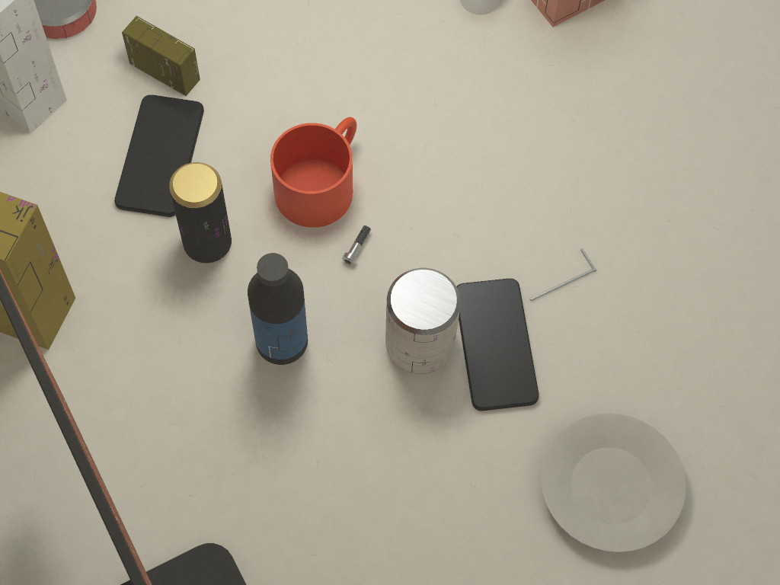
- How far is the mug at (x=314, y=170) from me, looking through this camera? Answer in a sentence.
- From the viewpoint of this photo, the mug at (x=314, y=170) is 1.67 m away.
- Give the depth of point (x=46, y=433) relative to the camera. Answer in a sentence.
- Along the camera's viewing axis, point (x=46, y=433) is 1.54 m out.
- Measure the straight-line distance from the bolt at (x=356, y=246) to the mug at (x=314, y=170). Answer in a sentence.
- In the real scene, the bolt at (x=356, y=246) and the mug at (x=314, y=170) are separated by 0.11 m, point to point.
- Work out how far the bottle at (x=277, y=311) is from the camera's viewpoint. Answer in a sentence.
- In this image, the depth of the bottle at (x=277, y=311) is roughly 1.46 m.
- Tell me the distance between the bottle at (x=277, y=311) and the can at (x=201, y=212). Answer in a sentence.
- Taking depth into account, the bottle at (x=277, y=311) and the can at (x=201, y=212) are 0.14 m apart.
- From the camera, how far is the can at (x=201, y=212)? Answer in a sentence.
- From where the picture was taken, the can at (x=201, y=212) is about 1.51 m away.
